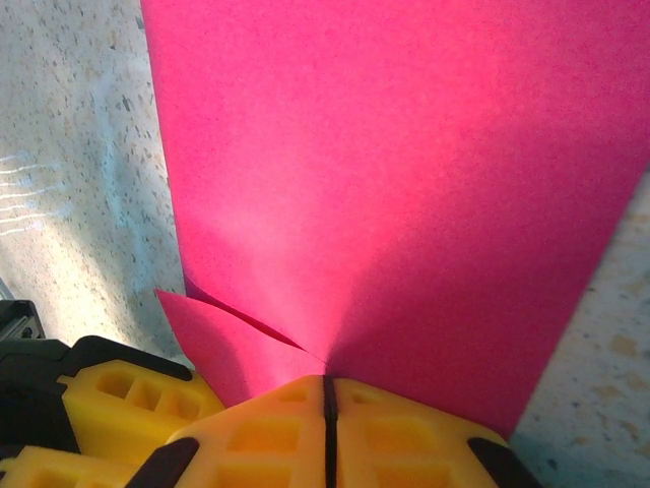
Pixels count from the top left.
fingertip move to the pink paper at [402, 178] = 1.1 cm right, then 5.4 cm up, then 0.5 cm back
